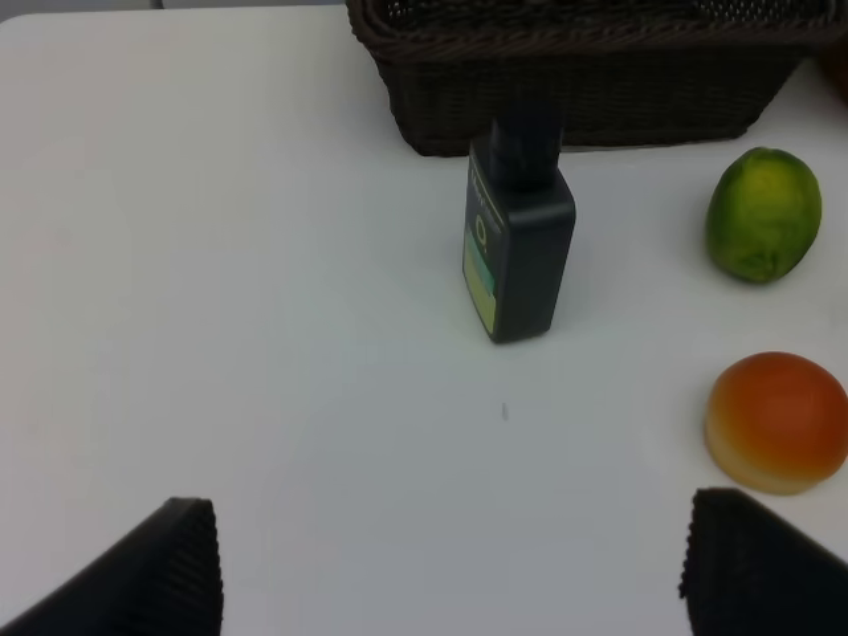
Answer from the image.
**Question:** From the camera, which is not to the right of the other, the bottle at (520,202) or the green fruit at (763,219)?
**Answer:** the bottle

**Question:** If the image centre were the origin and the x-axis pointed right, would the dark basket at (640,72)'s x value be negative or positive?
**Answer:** positive

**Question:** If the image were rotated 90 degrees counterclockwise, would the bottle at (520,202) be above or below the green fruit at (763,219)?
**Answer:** below

